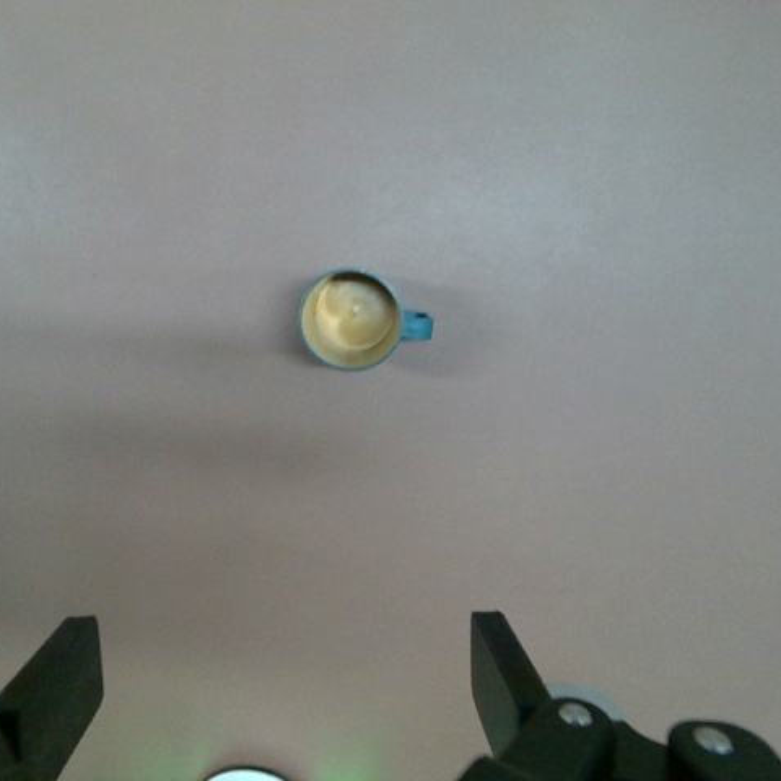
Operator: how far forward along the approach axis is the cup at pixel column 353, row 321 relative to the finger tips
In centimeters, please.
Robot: approx. 43.2 centimeters
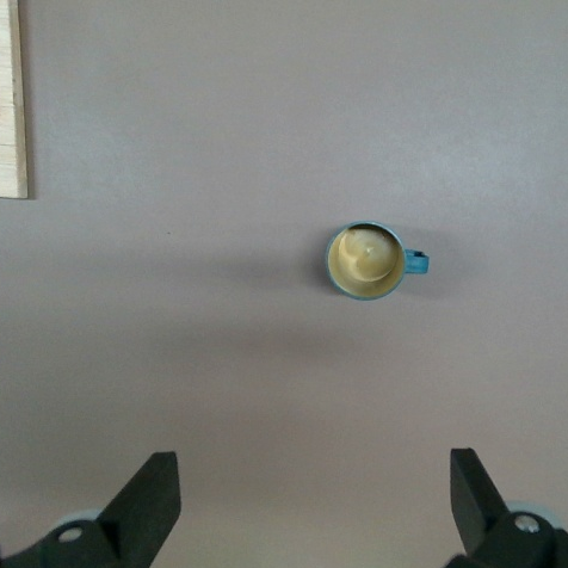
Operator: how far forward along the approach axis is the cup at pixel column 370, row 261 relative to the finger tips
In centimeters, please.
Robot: approx. 40.7 centimeters
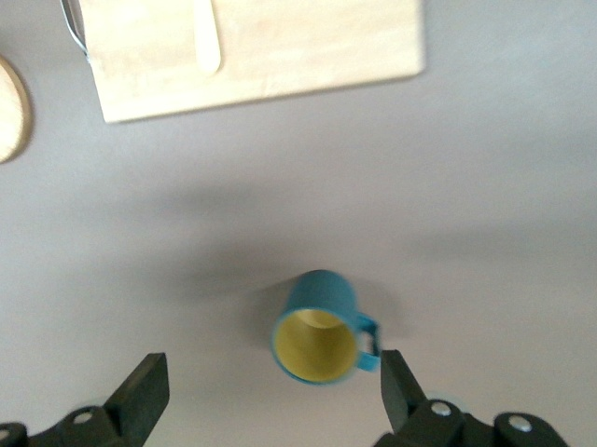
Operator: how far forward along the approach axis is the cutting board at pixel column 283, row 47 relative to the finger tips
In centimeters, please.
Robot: approx. 20.6 centimeters
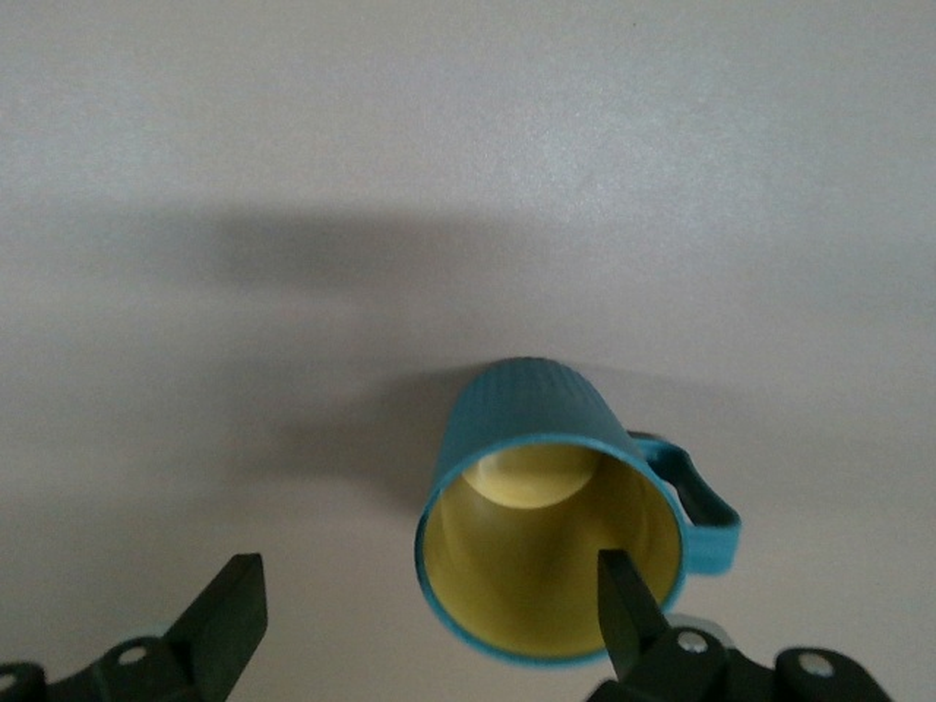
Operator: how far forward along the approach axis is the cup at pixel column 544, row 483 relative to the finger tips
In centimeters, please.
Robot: approx. 9.2 centimeters
